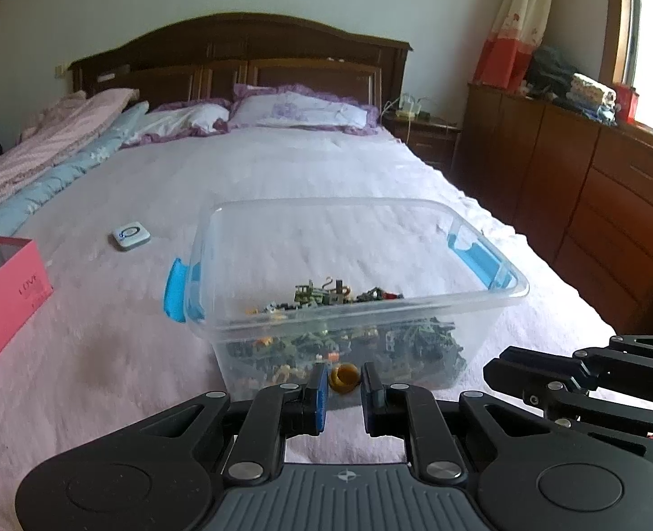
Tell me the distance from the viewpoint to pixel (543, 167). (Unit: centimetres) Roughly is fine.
134 centimetres
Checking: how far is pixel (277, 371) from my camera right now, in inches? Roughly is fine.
10 inches
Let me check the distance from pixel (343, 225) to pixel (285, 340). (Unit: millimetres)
188 millimetres
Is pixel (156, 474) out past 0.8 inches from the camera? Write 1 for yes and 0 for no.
1
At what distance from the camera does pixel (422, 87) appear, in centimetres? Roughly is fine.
190 centimetres
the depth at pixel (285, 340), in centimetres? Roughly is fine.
23 centimetres
